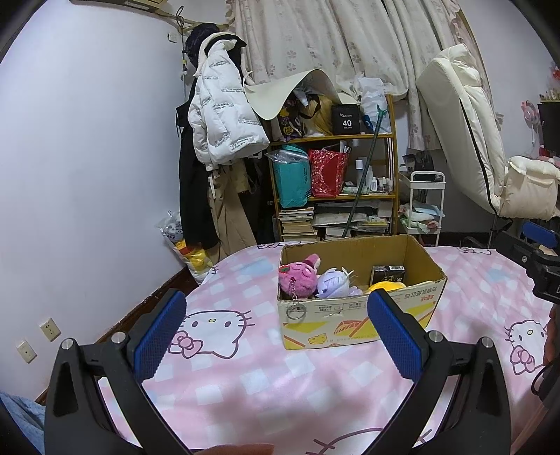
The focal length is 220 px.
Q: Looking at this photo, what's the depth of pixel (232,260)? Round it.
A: Looks like 25 inches.
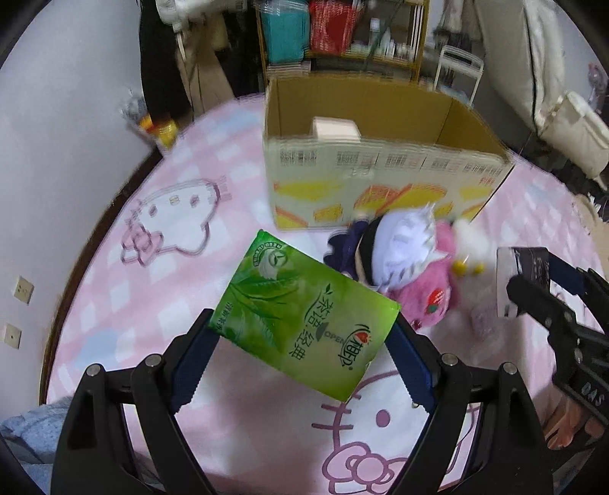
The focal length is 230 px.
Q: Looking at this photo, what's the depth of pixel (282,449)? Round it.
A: Looks like 5 inches.
